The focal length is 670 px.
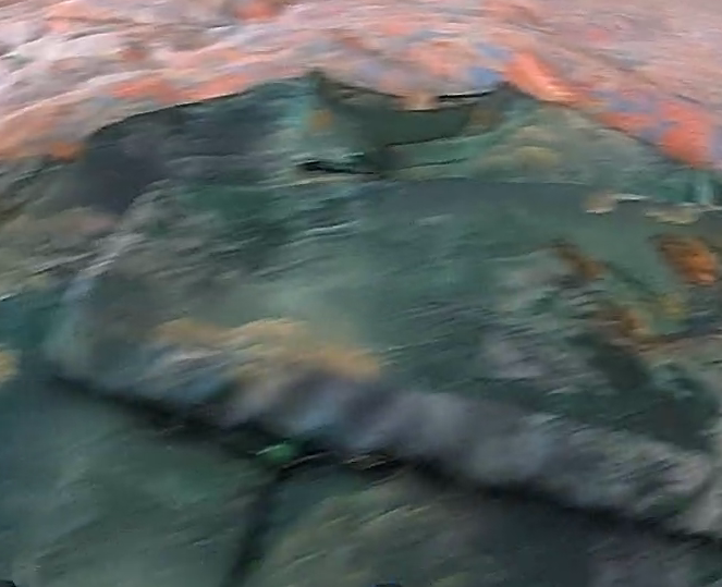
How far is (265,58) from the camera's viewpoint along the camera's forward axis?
0.604 meters

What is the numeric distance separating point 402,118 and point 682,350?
0.287 m

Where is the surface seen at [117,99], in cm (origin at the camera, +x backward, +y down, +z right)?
(-54.3, -17.7, -20.4)

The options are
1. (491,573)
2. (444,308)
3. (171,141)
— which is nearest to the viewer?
(491,573)

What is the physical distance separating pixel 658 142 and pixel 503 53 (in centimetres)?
20.1

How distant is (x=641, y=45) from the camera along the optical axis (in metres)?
0.681

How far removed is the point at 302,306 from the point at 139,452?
0.088 meters

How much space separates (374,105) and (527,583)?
0.373 metres

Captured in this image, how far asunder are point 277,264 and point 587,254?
0.137m

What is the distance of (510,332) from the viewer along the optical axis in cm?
25.3

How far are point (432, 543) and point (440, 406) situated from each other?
0.049 m

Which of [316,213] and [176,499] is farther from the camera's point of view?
[316,213]

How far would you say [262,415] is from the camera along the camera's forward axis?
0.789 feet

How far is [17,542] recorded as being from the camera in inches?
7.68

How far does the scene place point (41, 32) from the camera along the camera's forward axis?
84.9cm

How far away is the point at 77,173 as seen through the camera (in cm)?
41.9

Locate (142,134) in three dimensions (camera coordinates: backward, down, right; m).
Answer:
(-0.453, -0.118, -0.151)

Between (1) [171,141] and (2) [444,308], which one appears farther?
(1) [171,141]

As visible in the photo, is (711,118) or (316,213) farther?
(711,118)

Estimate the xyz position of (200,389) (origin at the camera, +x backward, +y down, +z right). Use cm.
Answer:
(-24.8, 3.7, -6.1)

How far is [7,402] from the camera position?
253 mm

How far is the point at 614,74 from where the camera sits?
0.564m

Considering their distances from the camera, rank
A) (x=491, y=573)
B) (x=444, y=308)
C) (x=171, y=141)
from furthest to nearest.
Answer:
1. (x=171, y=141)
2. (x=444, y=308)
3. (x=491, y=573)
